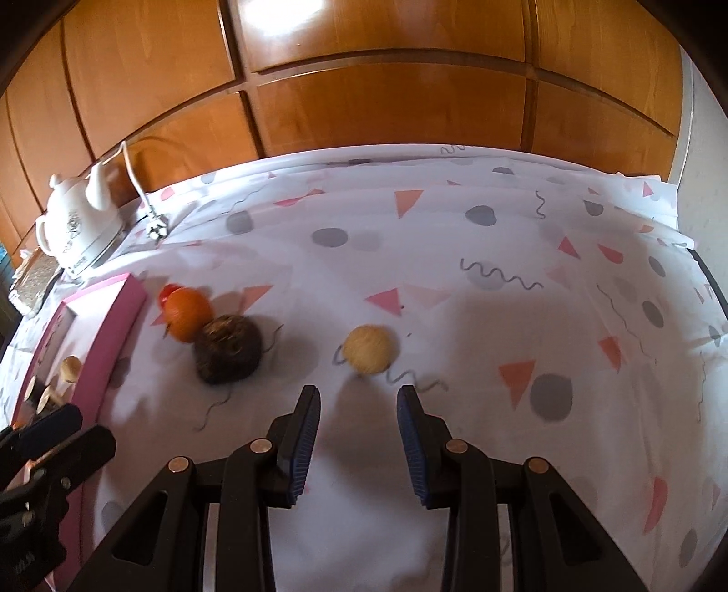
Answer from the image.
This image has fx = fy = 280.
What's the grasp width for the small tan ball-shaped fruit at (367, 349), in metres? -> 0.029 metres
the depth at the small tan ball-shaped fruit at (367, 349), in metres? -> 0.147 metres
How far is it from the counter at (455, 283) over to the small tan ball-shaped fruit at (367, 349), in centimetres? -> 8.9 centimetres
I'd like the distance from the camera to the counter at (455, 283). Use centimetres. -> 19.2 centimetres
